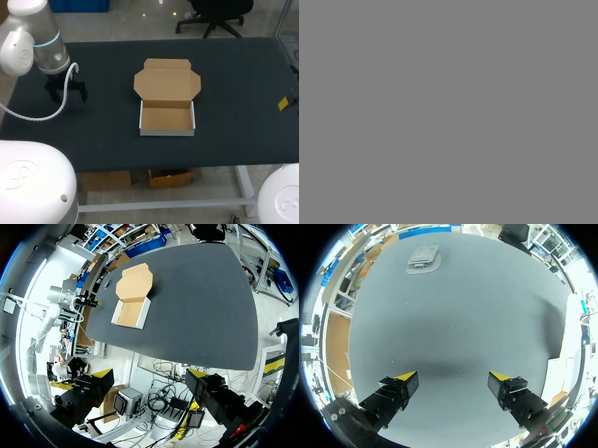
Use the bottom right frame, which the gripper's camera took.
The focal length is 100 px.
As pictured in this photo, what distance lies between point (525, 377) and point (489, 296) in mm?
190

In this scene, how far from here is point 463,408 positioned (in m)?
0.149

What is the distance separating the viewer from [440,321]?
16.2 cm

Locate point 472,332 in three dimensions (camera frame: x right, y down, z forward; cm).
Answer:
(3.2, -1.3, 16.3)

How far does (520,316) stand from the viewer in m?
0.172

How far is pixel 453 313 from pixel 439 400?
0.156 m

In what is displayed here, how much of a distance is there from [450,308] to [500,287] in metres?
0.125

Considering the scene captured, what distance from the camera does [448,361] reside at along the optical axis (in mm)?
156

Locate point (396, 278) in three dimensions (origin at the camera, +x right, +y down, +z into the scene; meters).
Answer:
(-0.131, -0.139, 0.166)

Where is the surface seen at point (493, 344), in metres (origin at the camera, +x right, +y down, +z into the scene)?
(0.071, 0.010, 0.163)

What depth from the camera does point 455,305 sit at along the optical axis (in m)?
0.166

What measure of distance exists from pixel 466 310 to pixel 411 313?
3.82 inches

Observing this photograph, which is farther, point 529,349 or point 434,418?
point 529,349

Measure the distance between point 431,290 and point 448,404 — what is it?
0.696 feet

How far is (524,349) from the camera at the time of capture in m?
0.166

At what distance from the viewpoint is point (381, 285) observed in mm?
162

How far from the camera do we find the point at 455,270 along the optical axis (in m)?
0.174

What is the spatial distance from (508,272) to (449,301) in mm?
188

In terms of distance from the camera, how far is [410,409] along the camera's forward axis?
143 mm
